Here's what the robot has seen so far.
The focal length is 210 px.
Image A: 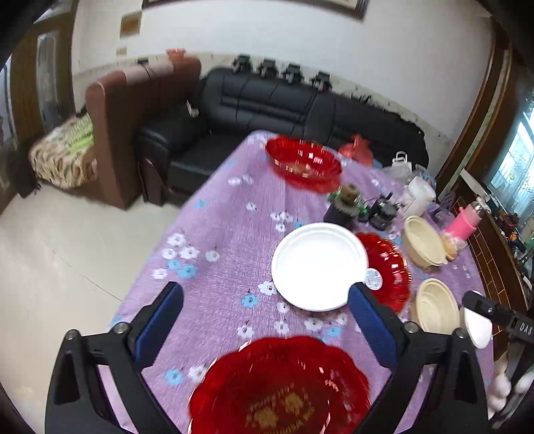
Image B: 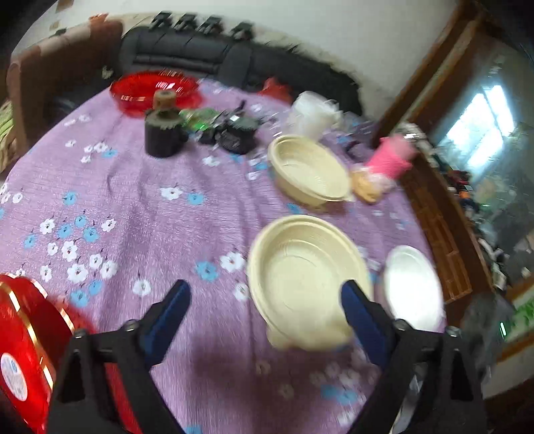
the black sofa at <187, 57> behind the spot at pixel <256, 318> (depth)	68 cm
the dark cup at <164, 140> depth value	24 cm
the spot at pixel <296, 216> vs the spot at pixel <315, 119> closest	The spot at pixel <296, 216>
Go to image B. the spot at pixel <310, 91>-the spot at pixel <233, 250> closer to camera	The spot at pixel <233, 250>
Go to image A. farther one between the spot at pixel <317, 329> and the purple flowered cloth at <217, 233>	The purple flowered cloth at <217, 233>
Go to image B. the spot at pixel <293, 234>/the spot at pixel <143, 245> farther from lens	The spot at pixel <293, 234>
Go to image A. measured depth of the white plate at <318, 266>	28 cm
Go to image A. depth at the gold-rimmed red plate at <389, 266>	33 cm
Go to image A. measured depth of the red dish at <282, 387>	19 cm
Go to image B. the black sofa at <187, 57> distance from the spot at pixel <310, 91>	84 cm
